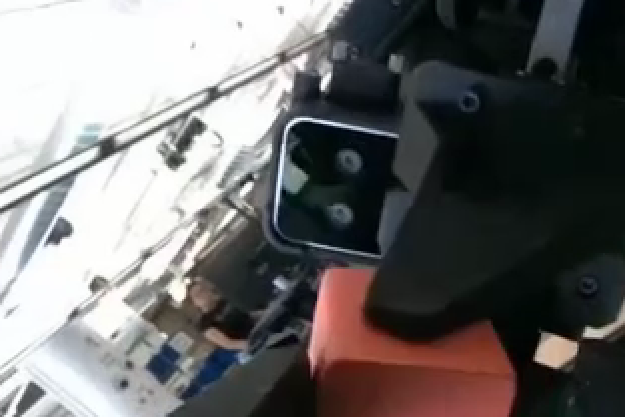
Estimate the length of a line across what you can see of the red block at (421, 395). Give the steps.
True size ≈ 3.1 cm
Opposite edges: (317, 388), (514, 403)
Apparent size = √((514 - 317)² + (403 - 388)²) = 198 px
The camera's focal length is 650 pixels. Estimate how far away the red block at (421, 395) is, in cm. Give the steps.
Depth = focal length · true size / apparent size = 650 · 3.1 / 198 = 10.2 cm
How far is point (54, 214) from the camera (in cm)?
482.4
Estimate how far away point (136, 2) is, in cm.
365.2
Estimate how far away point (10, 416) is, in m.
4.921
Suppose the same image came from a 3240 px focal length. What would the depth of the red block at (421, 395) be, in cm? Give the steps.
Depth = focal length · true size / apparent size = 3240 · 3.1 / 198 = 50.7 cm
